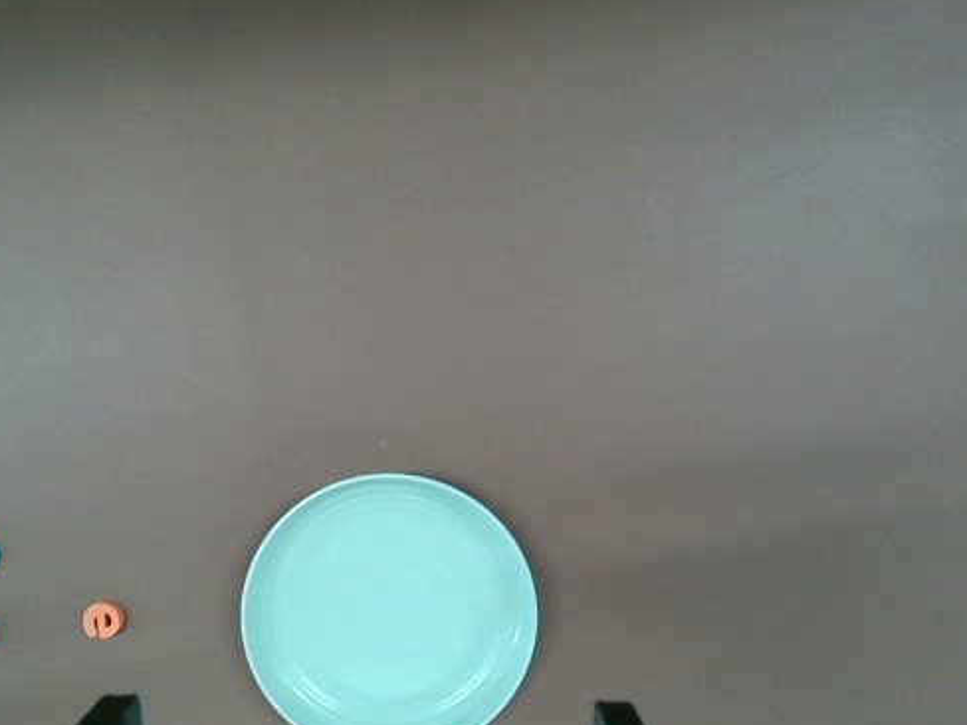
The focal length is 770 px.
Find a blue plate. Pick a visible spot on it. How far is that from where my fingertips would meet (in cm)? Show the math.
Where the fingertips would meet: pixel (374, 718), depth ≈ 16.4 cm
Blue plate: pixel (387, 613), depth ≈ 53.4 cm
Forward = object depth - fingertip depth = 53.4 - 16.4 = 37.0 cm
Right of the fingertips ≈ -1.5 cm
Down from the fingertips ≈ 6.2 cm
Total distance = √(forward² + right² + down²) = √(37.0² + (-1.5)² + 6.2²) = 37.5 cm
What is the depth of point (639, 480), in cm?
53.0
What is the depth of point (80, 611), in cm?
53.4
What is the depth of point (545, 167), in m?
0.51
